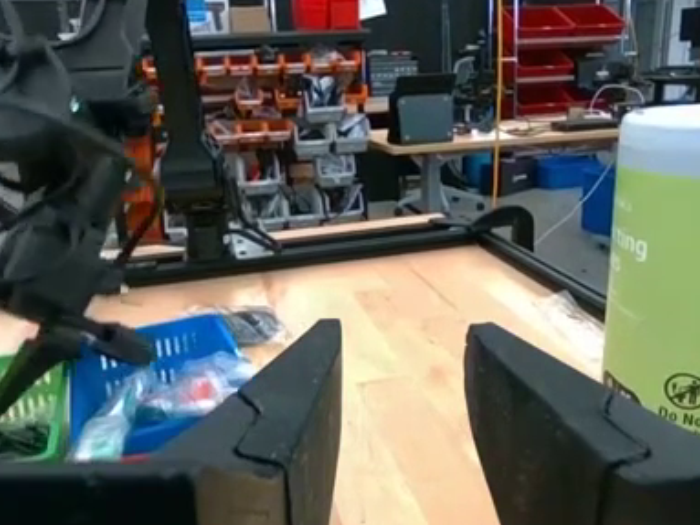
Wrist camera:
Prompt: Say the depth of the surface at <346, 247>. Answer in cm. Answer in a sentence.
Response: I'd estimate 76.0cm.

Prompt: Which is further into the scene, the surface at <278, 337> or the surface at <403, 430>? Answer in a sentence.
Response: The surface at <278, 337> is the more distant one.

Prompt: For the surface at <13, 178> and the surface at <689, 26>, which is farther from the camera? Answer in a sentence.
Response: The surface at <689, 26> is the more distant one.

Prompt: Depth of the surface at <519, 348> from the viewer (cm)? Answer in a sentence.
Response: It's 9.3cm away.

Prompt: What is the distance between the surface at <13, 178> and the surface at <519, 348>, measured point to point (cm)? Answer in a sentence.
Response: The distance is about 36.6cm.

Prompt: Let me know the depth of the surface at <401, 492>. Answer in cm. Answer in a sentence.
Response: The camera is 36.0cm from the surface at <401, 492>.

